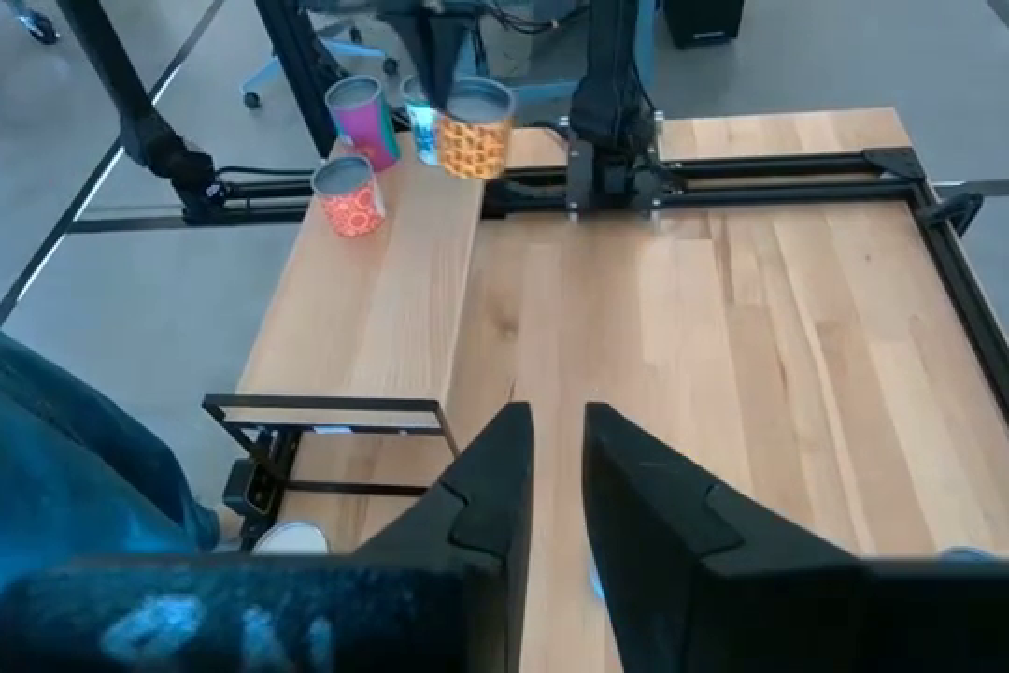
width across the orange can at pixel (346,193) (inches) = 2
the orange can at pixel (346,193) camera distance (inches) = 24
